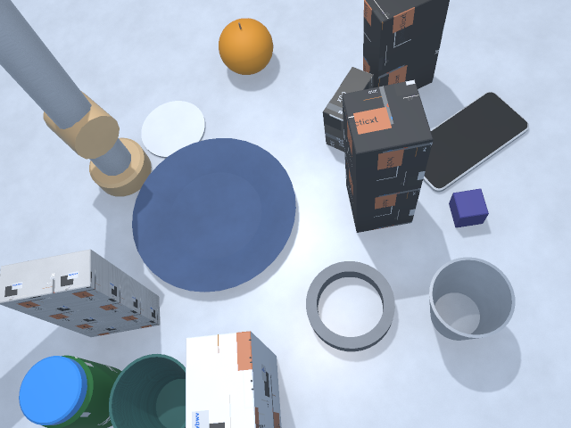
Please compute the straight-line distance between the cup located at (470, 299) and the coaster located at (172, 127).
1: 655 millimetres
2: 461 millimetres
2
Can you tell how far the coaster located at (172, 127) is from the camera?
1: 1388 millimetres
2: 734 millimetres
2
Say the depth of the surface at (62, 354).
1: 626 millimetres
2: 309 millimetres
1
Who's closer to the camera, the surface at (177, 185) or the cup located at (470, 299)?
1: the surface at (177, 185)
2: the cup located at (470, 299)
2
How far is it from the surface at (418, 109) over to the phone located at (471, 139)?
1: 226 millimetres
2: 723 millimetres
3: 404 millimetres
1
Work out how far the phone located at (471, 139) is from the camera's viewpoint.
1: 660 millimetres
2: 1436 millimetres
3: 139 millimetres
4: 303 millimetres
1
Can you estimate how far the surface at (231, 359) is from the surface at (401, 369)?
1: 223 millimetres
2: 142 millimetres
1
